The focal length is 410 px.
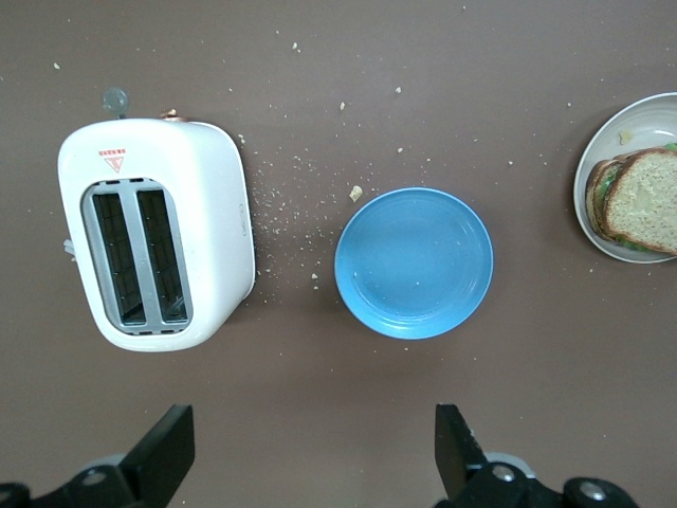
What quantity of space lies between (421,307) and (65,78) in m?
0.527

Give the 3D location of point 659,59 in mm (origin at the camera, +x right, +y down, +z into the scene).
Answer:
(364, -228, 468)

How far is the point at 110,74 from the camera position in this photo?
1.597 feet

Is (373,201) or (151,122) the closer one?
(151,122)

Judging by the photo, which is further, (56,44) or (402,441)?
(402,441)

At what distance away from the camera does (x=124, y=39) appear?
477 millimetres

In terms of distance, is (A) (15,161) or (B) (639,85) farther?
(A) (15,161)

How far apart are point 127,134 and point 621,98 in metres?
0.537

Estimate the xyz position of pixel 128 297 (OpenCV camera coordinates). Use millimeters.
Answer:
(-217, 40, 414)

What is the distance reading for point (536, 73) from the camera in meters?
0.475

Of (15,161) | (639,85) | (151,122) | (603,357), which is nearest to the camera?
(151,122)

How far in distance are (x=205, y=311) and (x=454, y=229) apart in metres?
0.312

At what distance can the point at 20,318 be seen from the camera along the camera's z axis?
575 mm

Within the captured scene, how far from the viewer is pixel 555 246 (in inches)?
20.77

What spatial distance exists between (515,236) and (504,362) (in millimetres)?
180

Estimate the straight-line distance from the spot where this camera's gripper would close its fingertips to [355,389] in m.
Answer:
0.446

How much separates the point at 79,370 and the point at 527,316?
0.643 m

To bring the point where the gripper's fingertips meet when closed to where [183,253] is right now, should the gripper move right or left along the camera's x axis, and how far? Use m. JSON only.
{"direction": "left", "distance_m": 0.135}

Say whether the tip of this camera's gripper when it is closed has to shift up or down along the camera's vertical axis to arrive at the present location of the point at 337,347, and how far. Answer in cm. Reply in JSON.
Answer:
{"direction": "down", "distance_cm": 6.2}

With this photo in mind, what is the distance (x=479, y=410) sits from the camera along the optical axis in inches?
23.37

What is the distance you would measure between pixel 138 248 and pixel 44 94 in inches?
11.15

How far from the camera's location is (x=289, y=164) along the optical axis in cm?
51.0

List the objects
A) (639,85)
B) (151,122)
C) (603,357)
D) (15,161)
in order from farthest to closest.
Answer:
(603,357), (15,161), (639,85), (151,122)

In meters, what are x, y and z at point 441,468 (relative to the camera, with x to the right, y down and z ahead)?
(0.034, 0.071, 0.139)

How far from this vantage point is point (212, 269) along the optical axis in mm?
386

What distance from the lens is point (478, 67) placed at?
47.5 centimetres

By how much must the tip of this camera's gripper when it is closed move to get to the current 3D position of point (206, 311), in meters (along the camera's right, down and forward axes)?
(-0.119, -0.012, 0.225)
